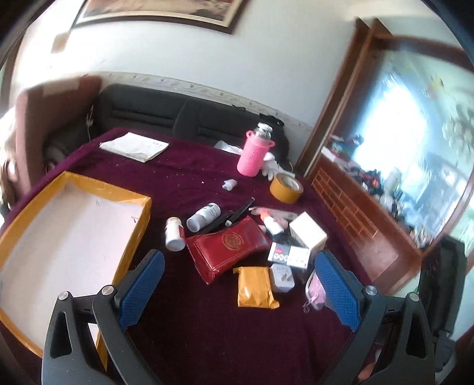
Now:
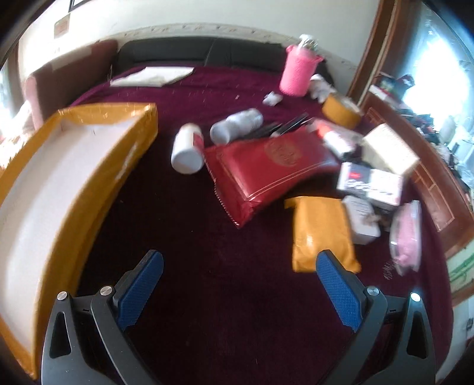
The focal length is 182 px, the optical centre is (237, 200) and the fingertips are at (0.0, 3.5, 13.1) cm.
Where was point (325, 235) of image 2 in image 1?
[256, 288]
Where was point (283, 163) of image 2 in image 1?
[232, 248]
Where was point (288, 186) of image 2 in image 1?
[235, 261]
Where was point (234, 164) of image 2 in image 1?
[203, 249]
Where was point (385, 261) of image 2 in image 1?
[304, 301]
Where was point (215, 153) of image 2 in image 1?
[192, 241]
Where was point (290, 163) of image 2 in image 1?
[236, 248]
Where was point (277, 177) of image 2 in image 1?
[228, 257]
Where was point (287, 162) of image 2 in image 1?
[234, 247]
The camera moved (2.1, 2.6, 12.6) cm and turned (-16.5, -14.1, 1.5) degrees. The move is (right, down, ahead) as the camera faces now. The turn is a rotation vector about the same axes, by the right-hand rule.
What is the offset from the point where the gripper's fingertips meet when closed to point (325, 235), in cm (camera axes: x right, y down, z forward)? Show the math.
Match in image 1: (256, 288)
Lens distortion: too large to triangulate
Depth ≈ 13.3 cm
Right of the camera ≈ 7.1 cm
Down from the camera ≈ 2.8 cm
From the fingertips = (right, down, depth) - fingertips = (7.1, 2.8, 13.3) - (0.0, 3.5, 13.1) = (7.1, -0.7, 0.2) cm
Between the fingers? no
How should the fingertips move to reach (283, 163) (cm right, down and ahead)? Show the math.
Match in image 1: (232, 248)
Lens distortion: too large to triangulate
Depth ≈ 16.0 cm
Right of the camera ≈ 4.2 cm
Down from the camera ≈ -3.4 cm
From the fingertips = (right, down, depth) - fingertips = (4.2, -3.4, 16.0) - (0.0, 3.5, 13.1) = (4.2, -6.9, 2.9) cm
Between the fingers? no
